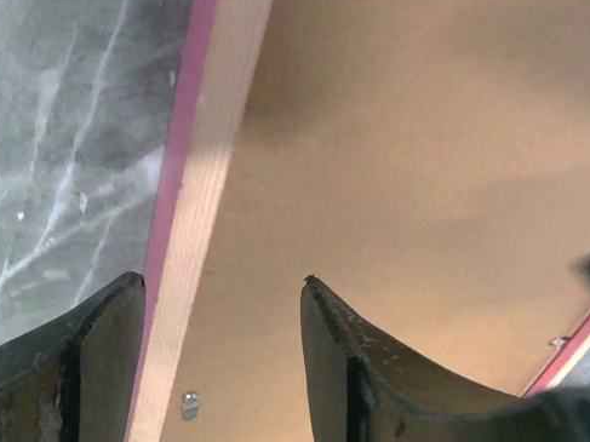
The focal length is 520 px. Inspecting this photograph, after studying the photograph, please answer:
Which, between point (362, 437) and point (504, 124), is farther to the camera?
point (504, 124)

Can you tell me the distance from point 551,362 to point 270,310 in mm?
276

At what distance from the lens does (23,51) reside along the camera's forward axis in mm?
136

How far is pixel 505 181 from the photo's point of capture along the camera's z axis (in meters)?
0.253

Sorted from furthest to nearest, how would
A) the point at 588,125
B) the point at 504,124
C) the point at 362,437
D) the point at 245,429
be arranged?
1. the point at 245,429
2. the point at 588,125
3. the point at 504,124
4. the point at 362,437

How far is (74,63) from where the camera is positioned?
0.143 metres

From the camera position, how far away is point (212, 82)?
5.91 inches

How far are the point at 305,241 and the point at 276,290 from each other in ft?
0.089

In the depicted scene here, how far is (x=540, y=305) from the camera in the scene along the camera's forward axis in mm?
345

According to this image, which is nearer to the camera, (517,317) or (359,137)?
(359,137)

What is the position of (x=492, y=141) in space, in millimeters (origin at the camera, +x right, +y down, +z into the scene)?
(84, -34, 232)

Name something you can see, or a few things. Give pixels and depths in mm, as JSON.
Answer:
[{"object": "board", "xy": [482, 147], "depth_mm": 232}]

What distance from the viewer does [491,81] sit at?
212mm

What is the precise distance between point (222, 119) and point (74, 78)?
0.146ft

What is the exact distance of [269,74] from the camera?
168 mm

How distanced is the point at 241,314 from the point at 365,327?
0.132m

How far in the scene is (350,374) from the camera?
0.276 feet

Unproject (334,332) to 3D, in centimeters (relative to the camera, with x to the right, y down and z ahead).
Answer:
(0.7, 2.1, 10.1)
